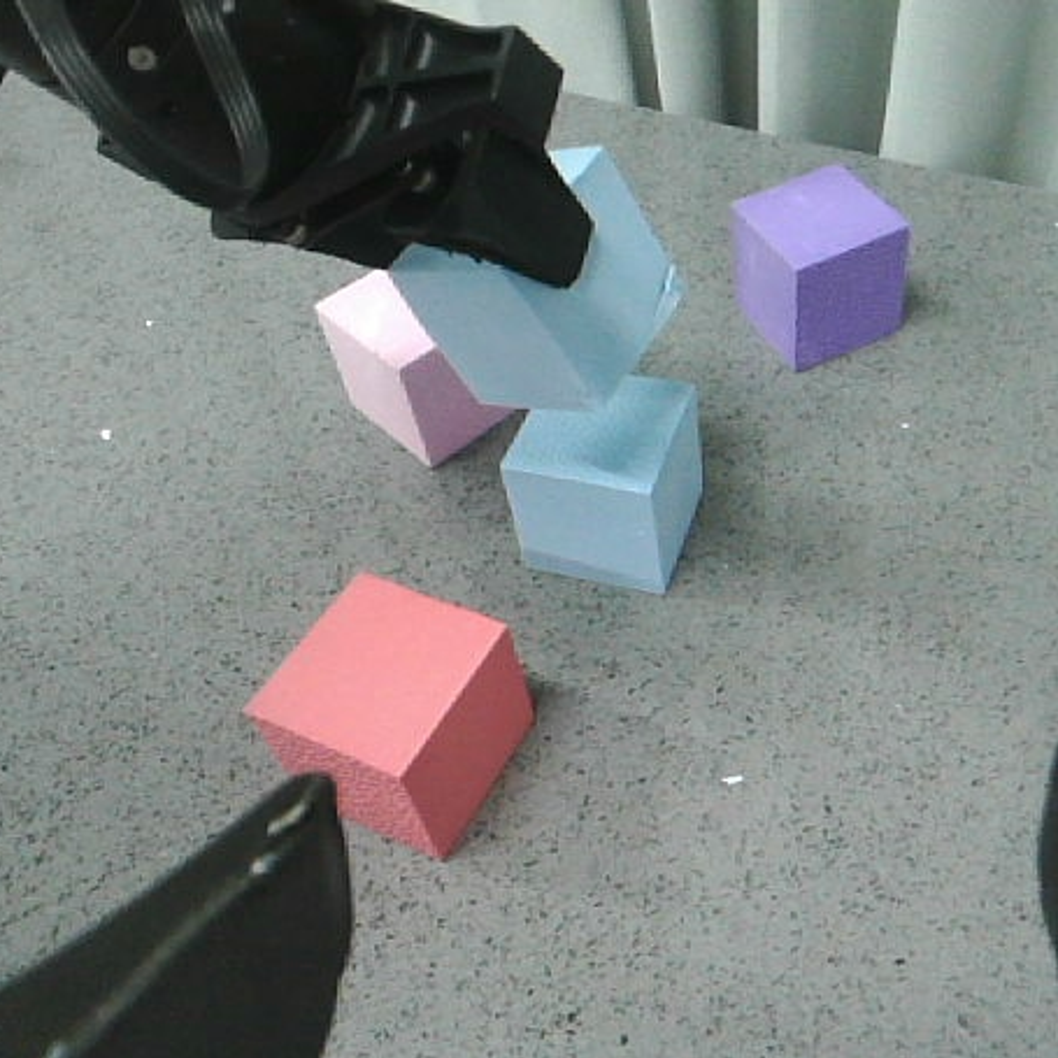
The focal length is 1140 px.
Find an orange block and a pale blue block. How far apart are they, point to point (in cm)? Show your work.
Orange block: at (398, 698), depth ≈ 36.1 cm
Pale blue block: at (529, 342), depth ≈ 35.0 cm
Difference in the image plane ≈ 11.8 cm
Depth difference = 36.1 - 35.0 = 1.1 cm
Total distance = √(difference in the image plane² + depth difference²) = √(11.8² + 1.1²) = 11.9 cm
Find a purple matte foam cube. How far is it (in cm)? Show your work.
Pixel: (817, 242)
Edge pixels: (791, 179), (857, 348)
Apparent size = √((857 - 791)² + (348 - 179)²) = 181 px
Physical size ≈ 8.3 cm
Distance = focal length × physical size / apparent size = 1140 × 8.3 / 181 = 52.3 cm
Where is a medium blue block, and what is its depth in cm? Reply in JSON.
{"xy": [601, 482], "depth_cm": 41.3}
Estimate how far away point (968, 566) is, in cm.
45.7
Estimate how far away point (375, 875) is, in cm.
38.6
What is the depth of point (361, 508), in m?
0.49
